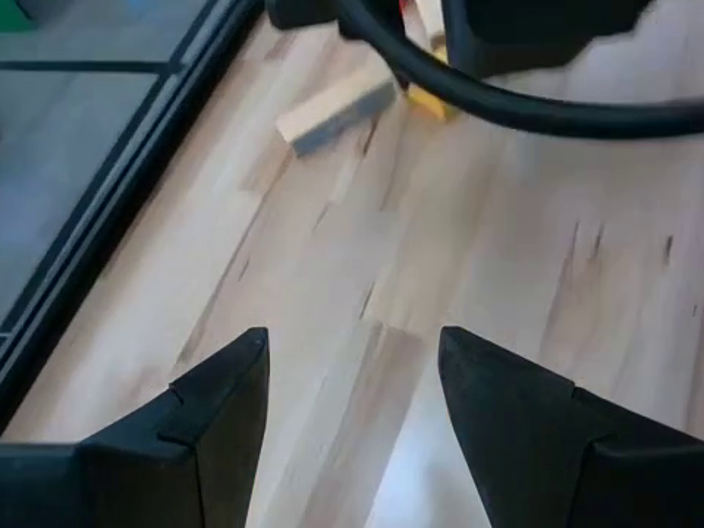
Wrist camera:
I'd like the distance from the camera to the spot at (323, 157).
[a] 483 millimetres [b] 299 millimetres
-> [b]
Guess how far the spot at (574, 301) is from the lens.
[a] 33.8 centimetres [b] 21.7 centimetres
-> [b]
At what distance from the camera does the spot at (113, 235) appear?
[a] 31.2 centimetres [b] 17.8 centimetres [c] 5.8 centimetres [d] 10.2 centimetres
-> [a]
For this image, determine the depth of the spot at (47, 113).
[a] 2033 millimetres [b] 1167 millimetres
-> [a]
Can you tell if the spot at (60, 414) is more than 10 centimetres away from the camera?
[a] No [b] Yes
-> [b]
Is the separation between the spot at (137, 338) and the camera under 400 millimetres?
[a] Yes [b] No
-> [a]
